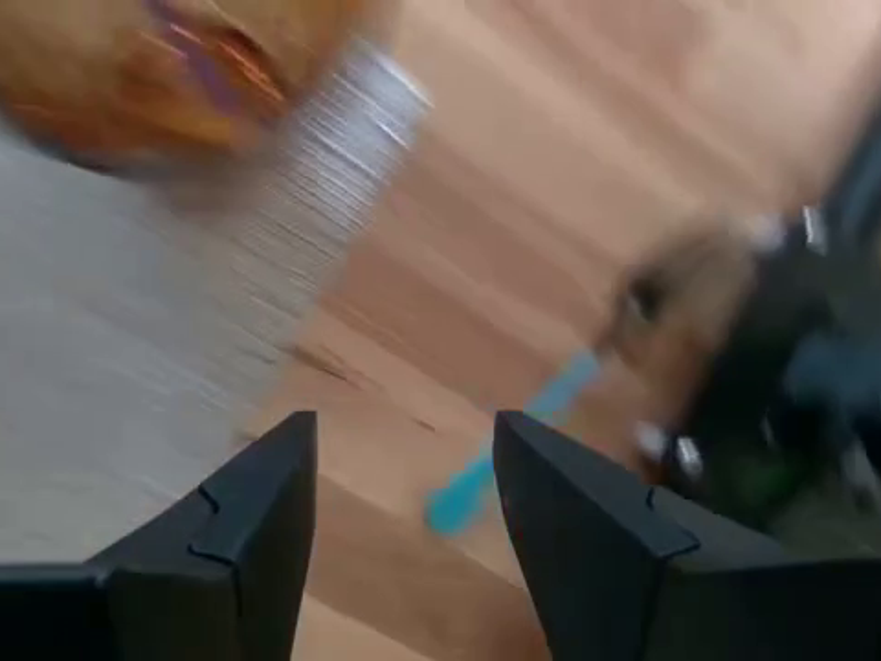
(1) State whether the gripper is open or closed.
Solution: Open
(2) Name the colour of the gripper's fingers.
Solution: Black or dark grey
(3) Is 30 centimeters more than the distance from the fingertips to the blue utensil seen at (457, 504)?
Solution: yes
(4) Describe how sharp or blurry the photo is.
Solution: Most of the scene is motion-blurred, while the gripper's fingers look fairly sharp.
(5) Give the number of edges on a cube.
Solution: 12
